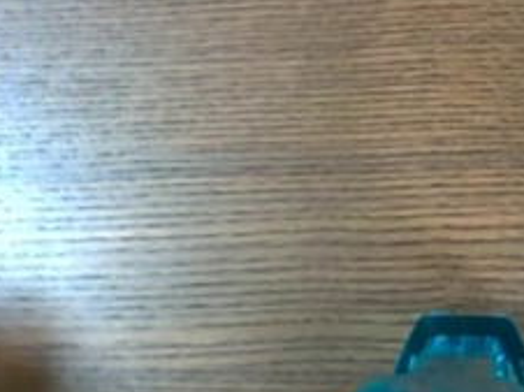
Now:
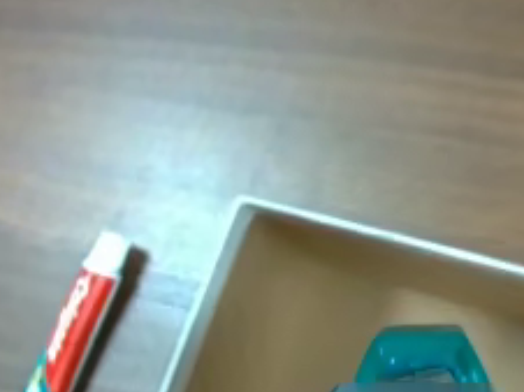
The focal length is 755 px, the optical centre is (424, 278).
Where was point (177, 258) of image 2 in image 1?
out of view
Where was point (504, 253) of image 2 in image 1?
out of view
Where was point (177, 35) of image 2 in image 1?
out of view
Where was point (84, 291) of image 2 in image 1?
out of view
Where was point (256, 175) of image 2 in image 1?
out of view
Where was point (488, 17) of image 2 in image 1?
out of view
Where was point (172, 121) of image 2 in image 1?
out of view
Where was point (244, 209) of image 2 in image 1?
out of view
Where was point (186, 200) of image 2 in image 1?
out of view
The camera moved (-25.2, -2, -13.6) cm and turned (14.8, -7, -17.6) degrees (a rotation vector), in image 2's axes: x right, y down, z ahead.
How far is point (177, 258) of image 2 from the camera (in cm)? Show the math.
Same point in image 1: out of view, so can't triangulate
Depth by eye: about 42.5 cm
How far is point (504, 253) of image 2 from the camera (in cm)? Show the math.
Same point in image 1: out of view, so can't triangulate
Depth by eye: about 39.2 cm
